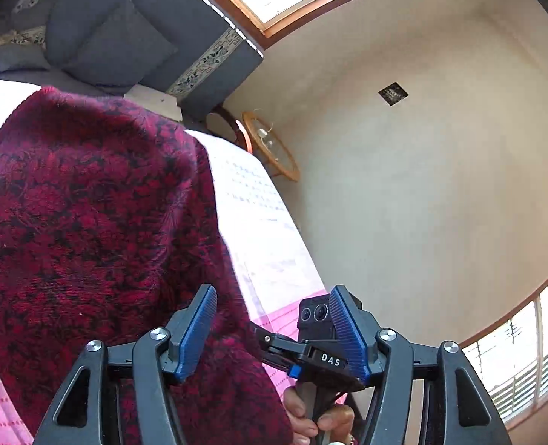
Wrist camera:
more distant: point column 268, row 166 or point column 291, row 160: point column 291, row 160
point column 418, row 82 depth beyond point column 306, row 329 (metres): 1.02
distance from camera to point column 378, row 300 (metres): 1.39
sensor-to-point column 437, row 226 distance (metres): 1.23
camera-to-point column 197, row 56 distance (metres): 0.85
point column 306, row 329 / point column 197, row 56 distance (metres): 1.16
